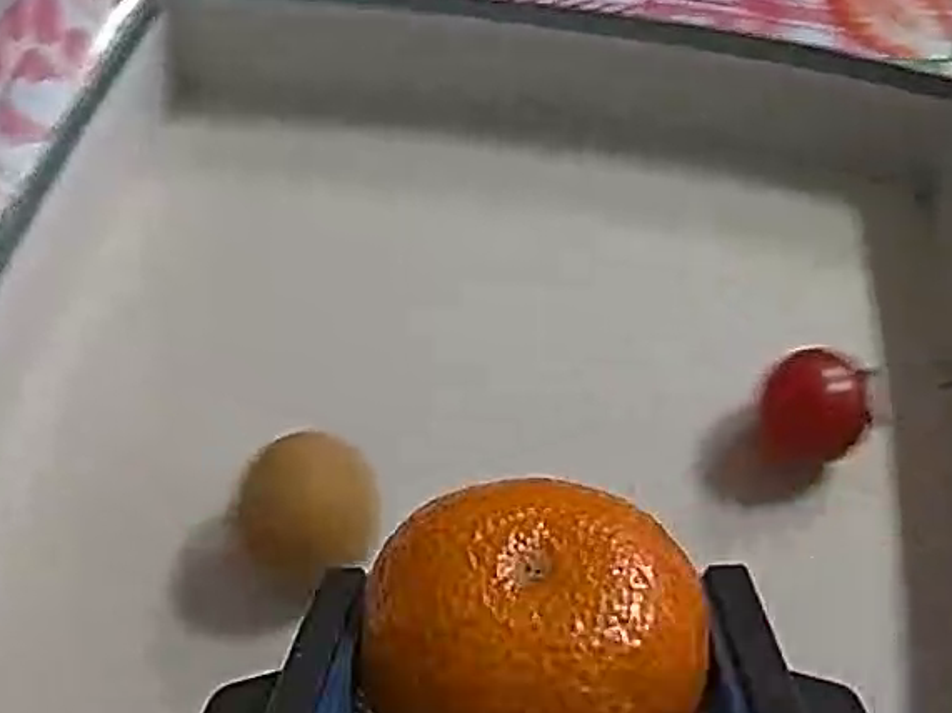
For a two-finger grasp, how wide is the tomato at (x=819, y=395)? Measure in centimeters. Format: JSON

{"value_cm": 2}

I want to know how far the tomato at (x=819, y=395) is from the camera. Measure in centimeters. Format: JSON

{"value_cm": 19}

